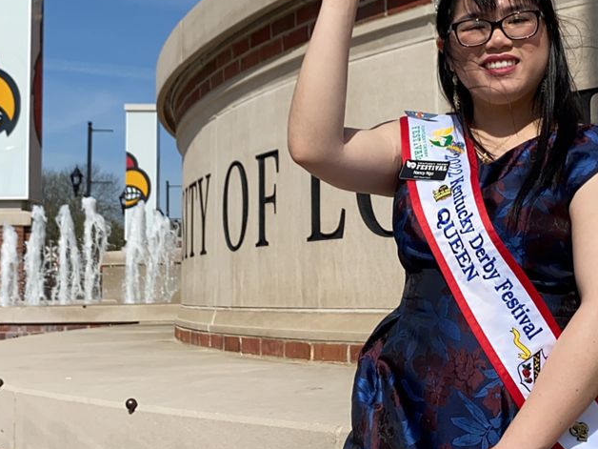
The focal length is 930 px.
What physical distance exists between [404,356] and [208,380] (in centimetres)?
213

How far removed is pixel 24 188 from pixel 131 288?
21.3ft

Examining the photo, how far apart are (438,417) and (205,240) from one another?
4.29 meters

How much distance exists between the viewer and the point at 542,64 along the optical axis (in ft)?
5.83

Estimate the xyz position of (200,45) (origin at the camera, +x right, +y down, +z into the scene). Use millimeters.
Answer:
(-595, -1088, 5687)

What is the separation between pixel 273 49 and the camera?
4.94m

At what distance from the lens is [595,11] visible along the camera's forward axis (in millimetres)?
3447

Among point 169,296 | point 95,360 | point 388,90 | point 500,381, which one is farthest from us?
point 169,296

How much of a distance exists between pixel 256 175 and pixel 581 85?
205cm

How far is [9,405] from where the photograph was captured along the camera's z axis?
144 inches

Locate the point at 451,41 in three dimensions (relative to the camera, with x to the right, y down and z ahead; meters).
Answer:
(0.30, -0.36, 1.82)

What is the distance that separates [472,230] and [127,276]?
1556 cm

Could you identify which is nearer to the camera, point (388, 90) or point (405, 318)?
point (405, 318)

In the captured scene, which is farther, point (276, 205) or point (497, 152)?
point (276, 205)

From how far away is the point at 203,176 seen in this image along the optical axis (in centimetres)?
605

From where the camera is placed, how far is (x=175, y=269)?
1678 centimetres

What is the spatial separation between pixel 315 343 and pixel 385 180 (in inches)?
99.3

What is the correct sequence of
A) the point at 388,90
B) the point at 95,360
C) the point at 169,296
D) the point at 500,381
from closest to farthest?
1. the point at 500,381
2. the point at 388,90
3. the point at 95,360
4. the point at 169,296

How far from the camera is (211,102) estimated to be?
19.1 ft

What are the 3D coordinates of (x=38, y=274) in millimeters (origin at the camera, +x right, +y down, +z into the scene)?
(-5492, 1038, 20290)

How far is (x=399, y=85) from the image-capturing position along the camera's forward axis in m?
4.11

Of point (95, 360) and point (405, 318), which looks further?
point (95, 360)

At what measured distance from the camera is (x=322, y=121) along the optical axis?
1.83 metres
